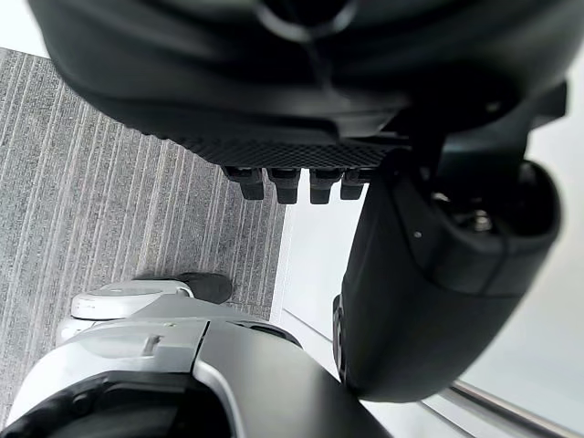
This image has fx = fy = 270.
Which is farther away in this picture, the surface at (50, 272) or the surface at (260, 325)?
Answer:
The surface at (50, 272)
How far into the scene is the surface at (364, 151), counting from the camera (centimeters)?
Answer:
Approx. 7 cm
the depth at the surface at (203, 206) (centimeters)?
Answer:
Approx. 62 cm
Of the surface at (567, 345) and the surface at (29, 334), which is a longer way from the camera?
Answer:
The surface at (29, 334)
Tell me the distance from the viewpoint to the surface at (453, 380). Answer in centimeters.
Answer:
Approx. 7 cm
